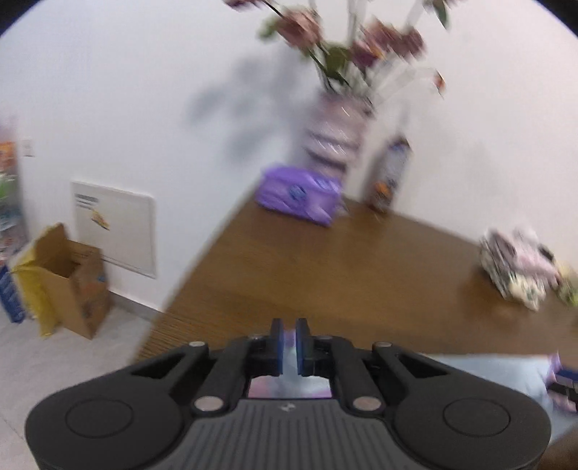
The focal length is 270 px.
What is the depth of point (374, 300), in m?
0.325
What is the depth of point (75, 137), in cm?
66.1
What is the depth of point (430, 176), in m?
0.615
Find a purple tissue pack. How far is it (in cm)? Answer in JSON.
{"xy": [302, 193], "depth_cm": 43.9}
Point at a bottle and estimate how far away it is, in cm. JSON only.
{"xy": [390, 165], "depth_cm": 55.8}
